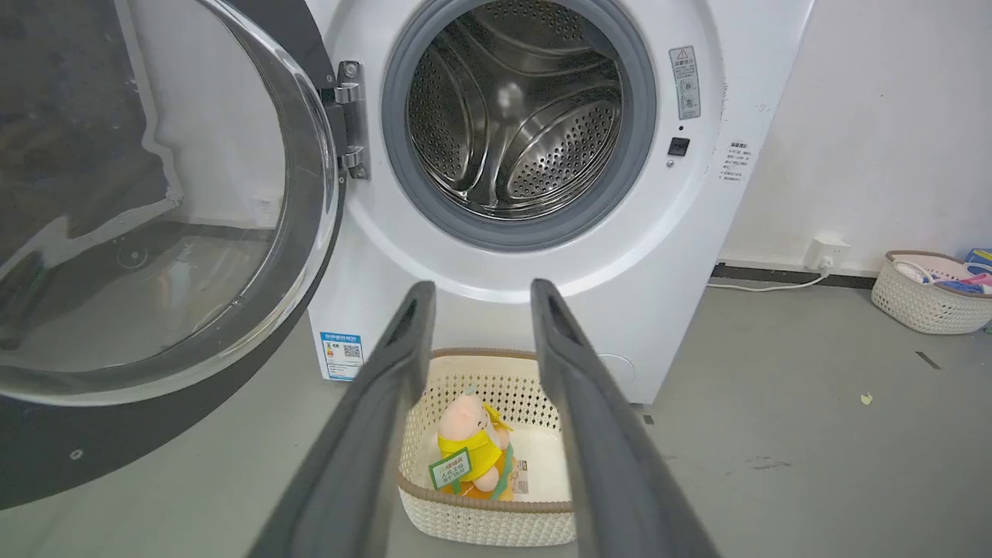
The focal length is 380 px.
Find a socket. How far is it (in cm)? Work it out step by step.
Pixel: (828, 246)
Endpoints: (816, 270), (835, 236)
Size in the image = sqrt((835 - 816)^2 + (270 - 236)^2) = 39 px
True size ≈ 11.3 cm
Distance from the camera = focal length * true size / size in the image = 380 * 11.3 / 39 = 110.1 cm
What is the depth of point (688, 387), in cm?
76.4
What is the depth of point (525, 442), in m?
0.624
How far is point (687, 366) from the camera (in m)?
0.818
